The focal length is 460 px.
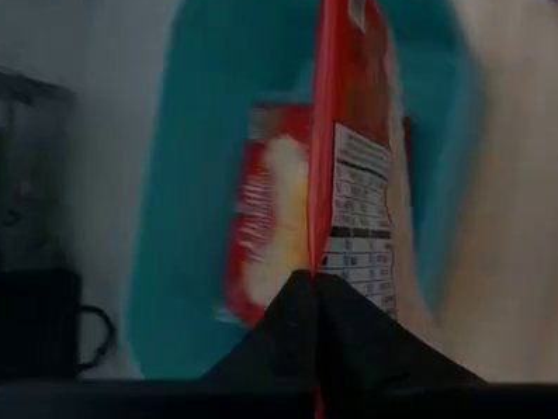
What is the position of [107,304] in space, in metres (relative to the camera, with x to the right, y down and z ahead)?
(-0.779, 0.431, 2.054)

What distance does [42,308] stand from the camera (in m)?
1.950

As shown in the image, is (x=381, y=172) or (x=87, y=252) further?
(x=87, y=252)

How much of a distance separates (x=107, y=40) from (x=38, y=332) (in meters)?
1.387

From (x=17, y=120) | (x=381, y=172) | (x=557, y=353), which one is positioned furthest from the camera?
(x=17, y=120)

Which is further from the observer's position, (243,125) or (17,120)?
(17,120)

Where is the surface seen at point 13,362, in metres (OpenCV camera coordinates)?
(-1.088, 0.625, 1.838)

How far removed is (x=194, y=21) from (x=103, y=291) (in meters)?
2.001

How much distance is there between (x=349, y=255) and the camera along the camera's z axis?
0.114 m

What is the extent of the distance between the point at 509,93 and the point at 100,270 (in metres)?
2.108

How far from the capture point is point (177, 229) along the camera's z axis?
0.322m

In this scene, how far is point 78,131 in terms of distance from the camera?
2317mm

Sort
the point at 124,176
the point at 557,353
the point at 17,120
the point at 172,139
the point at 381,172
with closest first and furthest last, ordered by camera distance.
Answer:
1. the point at 381,172
2. the point at 557,353
3. the point at 172,139
4. the point at 124,176
5. the point at 17,120

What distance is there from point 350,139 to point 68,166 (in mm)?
2510

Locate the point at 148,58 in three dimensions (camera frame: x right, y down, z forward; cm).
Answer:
(-57.1, -65.9, 199.2)

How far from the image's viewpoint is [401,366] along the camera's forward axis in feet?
0.204

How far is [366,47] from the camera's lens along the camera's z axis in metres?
0.125

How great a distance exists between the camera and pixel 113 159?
209.4 cm

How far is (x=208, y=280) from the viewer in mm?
347

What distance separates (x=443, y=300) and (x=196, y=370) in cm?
16.4

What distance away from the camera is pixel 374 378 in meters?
0.060

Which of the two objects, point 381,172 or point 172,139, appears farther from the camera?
point 172,139

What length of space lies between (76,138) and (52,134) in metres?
0.261
